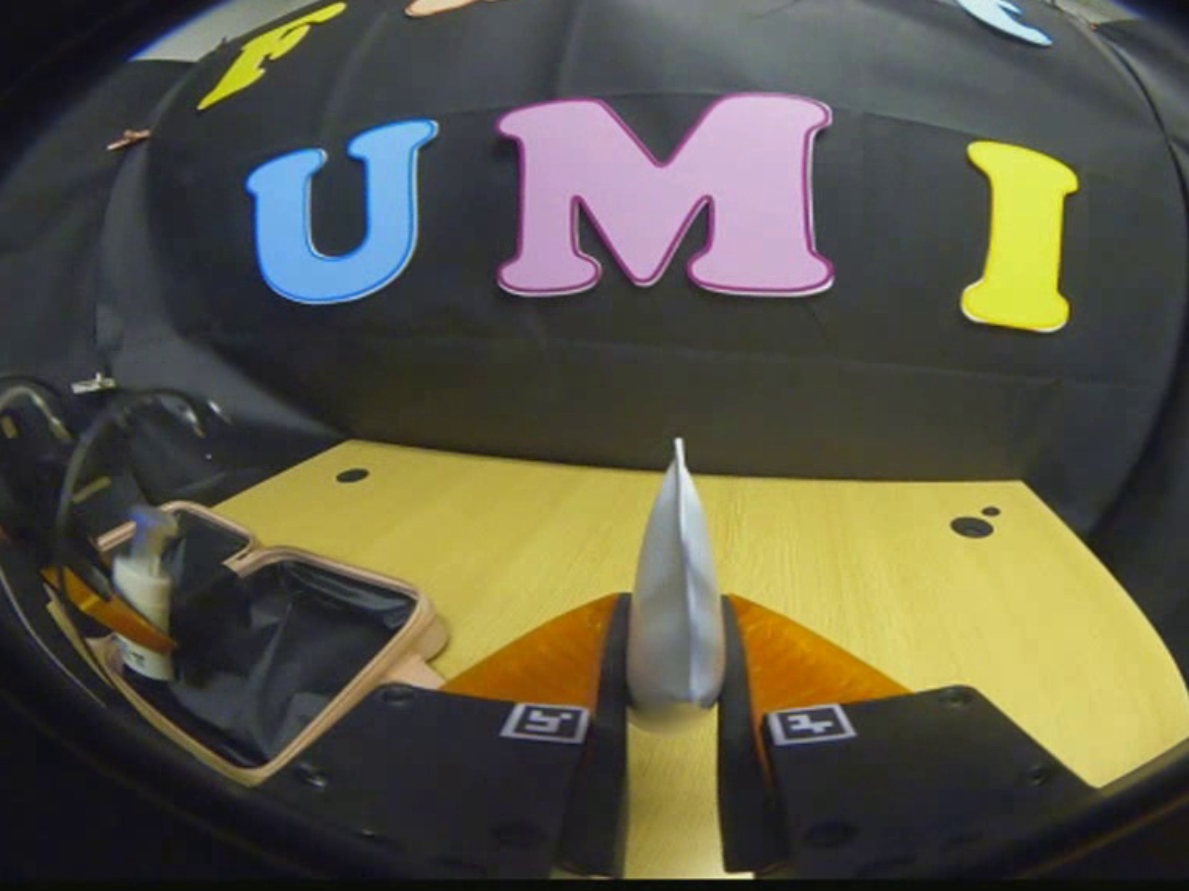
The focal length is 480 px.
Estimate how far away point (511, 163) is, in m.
0.435
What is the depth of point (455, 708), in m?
0.067
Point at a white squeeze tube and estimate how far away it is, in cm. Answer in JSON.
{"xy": [672, 614], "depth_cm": 10.2}
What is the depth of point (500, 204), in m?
0.465
